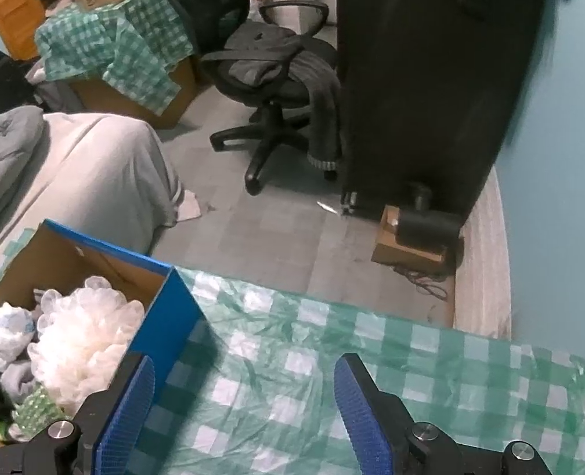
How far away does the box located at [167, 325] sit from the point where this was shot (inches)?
13.9 in
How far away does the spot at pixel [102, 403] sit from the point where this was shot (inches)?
3.2 in
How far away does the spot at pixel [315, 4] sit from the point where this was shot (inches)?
48.5 in
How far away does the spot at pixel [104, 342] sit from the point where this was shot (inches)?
12.2 in
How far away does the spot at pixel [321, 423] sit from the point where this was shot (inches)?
13.8 in
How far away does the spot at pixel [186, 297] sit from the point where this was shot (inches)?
15.0 in
